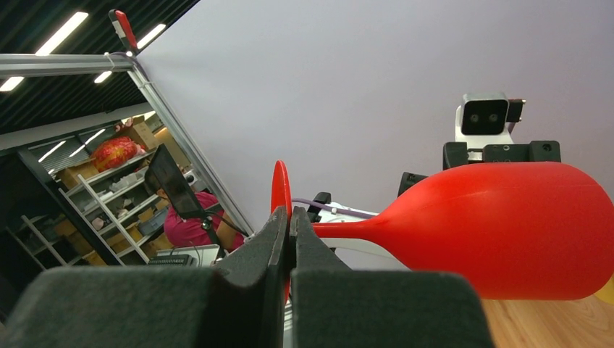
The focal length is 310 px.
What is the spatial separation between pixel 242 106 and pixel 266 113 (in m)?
0.069

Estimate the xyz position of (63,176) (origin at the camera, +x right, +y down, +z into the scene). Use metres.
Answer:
(-2.935, 0.053, 3.754)

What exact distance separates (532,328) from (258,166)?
71.3 cm

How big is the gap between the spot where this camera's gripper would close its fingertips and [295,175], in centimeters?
71.8

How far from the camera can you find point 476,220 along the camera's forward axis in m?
0.155

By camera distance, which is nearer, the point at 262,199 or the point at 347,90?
the point at 347,90

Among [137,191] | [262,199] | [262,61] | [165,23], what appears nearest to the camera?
[262,61]

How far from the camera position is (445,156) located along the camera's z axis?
319 mm

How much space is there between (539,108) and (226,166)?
78.9cm

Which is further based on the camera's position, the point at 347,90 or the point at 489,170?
the point at 347,90

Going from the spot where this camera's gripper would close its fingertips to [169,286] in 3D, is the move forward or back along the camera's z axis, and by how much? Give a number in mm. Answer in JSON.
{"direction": "back", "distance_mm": 117}

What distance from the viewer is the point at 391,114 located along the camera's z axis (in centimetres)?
76.1

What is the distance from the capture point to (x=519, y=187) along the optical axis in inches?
6.32

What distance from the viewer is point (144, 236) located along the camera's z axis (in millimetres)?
3991

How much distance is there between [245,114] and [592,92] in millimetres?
795

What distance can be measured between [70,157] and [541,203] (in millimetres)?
5045

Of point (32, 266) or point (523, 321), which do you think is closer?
point (523, 321)

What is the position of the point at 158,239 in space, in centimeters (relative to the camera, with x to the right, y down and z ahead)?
(-192.8, 88.9, 409.0)

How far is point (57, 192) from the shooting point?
12.268ft

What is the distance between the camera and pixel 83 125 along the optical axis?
416.0 cm

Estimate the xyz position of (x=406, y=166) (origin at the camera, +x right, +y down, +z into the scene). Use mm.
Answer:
(263, -15, 799)

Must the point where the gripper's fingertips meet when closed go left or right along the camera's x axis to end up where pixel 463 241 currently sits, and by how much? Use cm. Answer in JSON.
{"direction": "right", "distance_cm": 8.6}

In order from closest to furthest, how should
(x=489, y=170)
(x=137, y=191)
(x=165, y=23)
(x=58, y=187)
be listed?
1. (x=489, y=170)
2. (x=165, y=23)
3. (x=58, y=187)
4. (x=137, y=191)

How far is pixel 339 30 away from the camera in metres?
0.714

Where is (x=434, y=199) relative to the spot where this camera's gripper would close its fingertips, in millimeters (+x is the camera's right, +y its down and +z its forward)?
(76, -5, 17)

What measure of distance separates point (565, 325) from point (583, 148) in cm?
39.6

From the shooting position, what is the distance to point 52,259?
12.816ft
